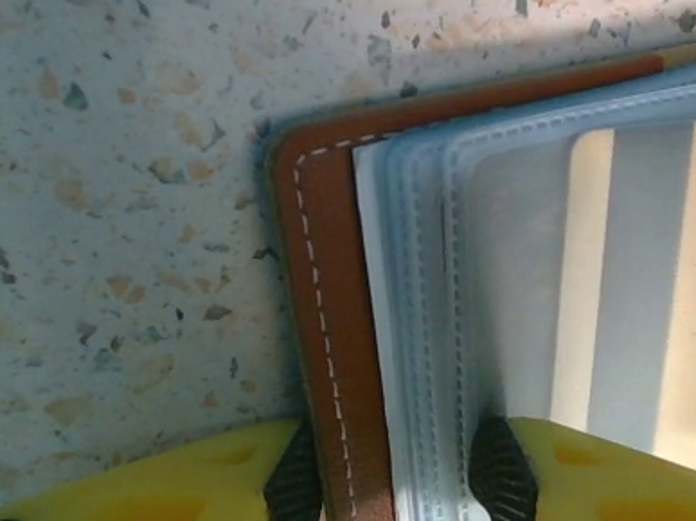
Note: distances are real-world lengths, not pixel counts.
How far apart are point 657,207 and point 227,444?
0.211ft

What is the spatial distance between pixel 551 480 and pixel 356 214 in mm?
35

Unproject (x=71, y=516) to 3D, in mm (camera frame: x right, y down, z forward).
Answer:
(-25, 23, 68)

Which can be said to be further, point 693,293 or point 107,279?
point 693,293

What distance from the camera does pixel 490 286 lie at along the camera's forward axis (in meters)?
0.088

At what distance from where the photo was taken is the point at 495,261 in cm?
8.7

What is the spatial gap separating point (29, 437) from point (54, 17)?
0.045 metres

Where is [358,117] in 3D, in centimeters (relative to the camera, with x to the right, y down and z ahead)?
(0.1, -1.6, 7.9)

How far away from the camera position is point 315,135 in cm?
7.7

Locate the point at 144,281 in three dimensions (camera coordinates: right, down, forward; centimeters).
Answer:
(-2.2, 0.2, 7.8)

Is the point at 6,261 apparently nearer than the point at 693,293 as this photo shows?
Yes

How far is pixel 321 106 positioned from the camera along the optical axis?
7.9cm

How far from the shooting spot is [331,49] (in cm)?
7.7

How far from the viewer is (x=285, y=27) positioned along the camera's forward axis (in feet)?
0.244

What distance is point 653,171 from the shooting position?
9.2 cm

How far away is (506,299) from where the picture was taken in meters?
0.090

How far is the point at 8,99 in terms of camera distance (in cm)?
6.6

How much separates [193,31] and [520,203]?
4.3 cm

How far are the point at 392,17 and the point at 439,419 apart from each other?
0.169 feet

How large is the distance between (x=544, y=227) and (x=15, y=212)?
60mm
